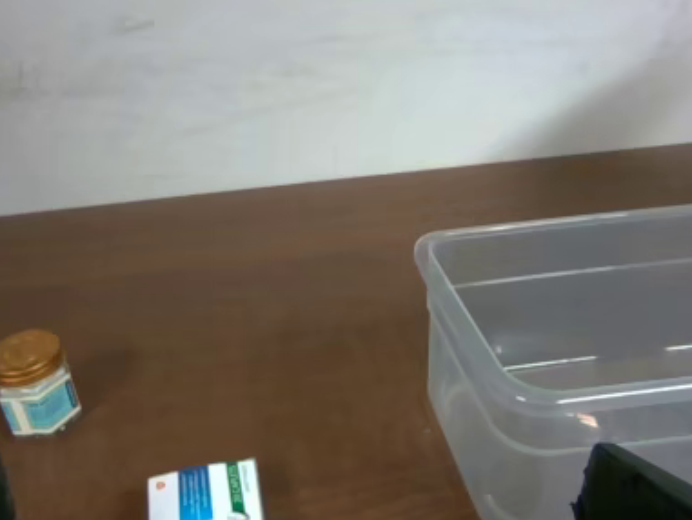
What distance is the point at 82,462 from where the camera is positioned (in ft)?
1.007

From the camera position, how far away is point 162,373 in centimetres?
37.1

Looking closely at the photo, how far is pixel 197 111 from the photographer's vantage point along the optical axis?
1.916 ft

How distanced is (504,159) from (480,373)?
49.5 centimetres

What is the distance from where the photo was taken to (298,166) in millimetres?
633

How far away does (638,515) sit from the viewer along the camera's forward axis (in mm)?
82

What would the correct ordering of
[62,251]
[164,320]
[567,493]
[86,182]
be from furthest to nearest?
[86,182] → [62,251] → [164,320] → [567,493]

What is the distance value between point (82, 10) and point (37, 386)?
1.220 feet

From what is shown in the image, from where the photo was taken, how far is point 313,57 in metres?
0.585

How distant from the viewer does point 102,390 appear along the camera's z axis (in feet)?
1.172

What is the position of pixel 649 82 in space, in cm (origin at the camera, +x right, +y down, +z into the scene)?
(33.4, -19.6, 67.8)

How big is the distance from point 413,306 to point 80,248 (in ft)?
0.999

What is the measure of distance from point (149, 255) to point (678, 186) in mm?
516

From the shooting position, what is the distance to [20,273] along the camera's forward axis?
0.482m

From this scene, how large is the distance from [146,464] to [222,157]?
0.374m

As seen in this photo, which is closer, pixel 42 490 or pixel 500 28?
pixel 42 490

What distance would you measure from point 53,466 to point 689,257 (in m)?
0.364

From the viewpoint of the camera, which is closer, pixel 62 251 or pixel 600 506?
pixel 600 506

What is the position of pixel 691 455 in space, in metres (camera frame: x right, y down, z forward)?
(0.133, 0.076, 0.236)

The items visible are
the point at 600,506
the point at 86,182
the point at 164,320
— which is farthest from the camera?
the point at 86,182

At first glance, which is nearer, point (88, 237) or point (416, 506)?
point (416, 506)

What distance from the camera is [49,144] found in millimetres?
566

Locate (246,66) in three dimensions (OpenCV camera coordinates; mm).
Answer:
(-99, -189, 575)
